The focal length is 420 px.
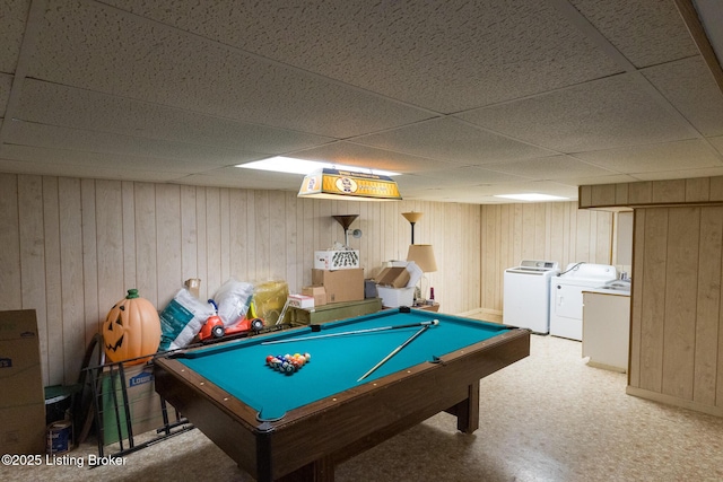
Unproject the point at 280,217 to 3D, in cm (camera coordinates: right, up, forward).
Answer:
(-84, 25, 433)

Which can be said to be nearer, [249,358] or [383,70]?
[383,70]

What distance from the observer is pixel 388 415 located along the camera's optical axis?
1930 mm

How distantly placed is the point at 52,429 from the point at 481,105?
10.9ft

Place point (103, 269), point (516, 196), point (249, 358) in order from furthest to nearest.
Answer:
point (516, 196)
point (103, 269)
point (249, 358)

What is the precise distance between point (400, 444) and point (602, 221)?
14.8 ft

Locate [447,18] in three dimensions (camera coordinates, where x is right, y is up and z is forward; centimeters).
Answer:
(17, 43, 80)

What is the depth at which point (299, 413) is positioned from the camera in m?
1.61

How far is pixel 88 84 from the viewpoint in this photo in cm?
113

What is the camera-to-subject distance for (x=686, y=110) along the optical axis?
1.42m

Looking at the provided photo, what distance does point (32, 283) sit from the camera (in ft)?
9.77

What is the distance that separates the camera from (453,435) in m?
3.12

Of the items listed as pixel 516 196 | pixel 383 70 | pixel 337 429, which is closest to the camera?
pixel 383 70

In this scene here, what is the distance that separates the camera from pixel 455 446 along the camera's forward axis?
295 centimetres

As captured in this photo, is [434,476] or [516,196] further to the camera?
[516,196]

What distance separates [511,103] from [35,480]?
132 inches

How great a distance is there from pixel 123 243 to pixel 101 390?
112cm

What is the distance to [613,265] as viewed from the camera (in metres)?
5.62

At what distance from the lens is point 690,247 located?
3500mm

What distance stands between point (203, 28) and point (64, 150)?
1.67 meters

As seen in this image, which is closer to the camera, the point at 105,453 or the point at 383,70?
the point at 383,70

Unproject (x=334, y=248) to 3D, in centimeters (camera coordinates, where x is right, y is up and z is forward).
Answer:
(-30, -9, 466)

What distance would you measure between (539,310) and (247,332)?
13.6ft
